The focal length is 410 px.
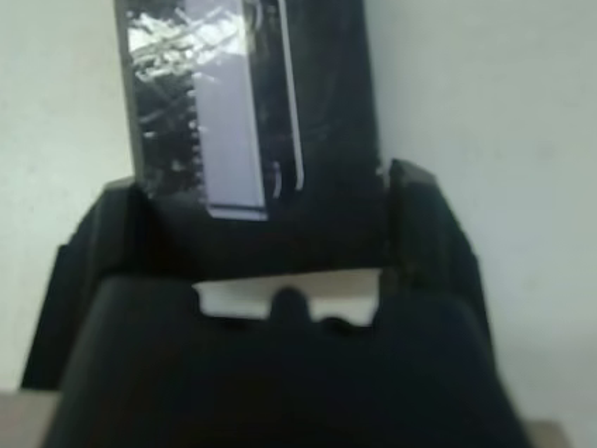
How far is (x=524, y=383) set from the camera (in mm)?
113

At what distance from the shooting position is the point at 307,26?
90 mm

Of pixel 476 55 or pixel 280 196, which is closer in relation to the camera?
pixel 280 196

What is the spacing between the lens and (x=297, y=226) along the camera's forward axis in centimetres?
9.0

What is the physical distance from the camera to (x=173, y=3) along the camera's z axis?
0.09 metres

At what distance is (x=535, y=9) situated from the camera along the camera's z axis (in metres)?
0.13

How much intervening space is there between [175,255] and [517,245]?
89mm

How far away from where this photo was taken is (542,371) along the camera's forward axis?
11.3 centimetres

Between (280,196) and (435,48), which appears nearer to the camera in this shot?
(280,196)

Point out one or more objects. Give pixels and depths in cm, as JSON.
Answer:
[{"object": "striped lid", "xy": [231, 55], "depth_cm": 8.9}]

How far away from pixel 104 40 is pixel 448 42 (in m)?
0.10

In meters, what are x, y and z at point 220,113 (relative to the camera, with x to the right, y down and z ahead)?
(-0.017, -0.024, 0.090)

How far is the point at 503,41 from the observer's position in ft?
0.41

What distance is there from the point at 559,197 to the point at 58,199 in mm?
139

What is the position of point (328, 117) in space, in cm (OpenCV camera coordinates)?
(0.7, -2.3, 9.1)

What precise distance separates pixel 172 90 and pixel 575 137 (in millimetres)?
109

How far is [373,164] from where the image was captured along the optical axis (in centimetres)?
9.2

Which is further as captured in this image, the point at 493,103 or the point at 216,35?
the point at 493,103
